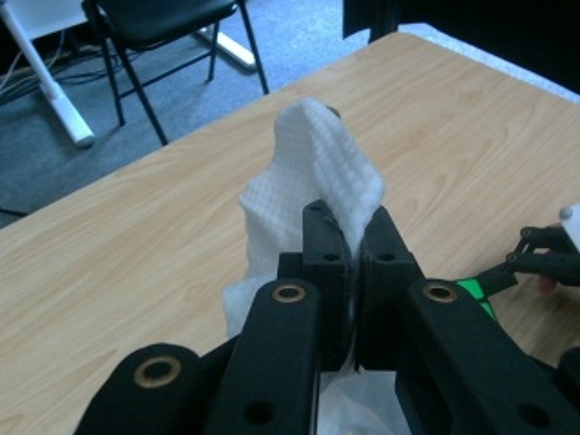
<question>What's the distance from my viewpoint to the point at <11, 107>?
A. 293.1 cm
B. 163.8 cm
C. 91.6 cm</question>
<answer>B</answer>
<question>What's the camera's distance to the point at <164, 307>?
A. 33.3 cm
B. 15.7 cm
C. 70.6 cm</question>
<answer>A</answer>
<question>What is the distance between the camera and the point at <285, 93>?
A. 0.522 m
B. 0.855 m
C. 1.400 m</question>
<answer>A</answer>
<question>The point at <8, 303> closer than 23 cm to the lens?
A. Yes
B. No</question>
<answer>B</answer>
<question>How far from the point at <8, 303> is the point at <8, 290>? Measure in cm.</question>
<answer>1.4 cm</answer>
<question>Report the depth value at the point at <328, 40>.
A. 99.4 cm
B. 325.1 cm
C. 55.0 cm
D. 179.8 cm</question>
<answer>D</answer>
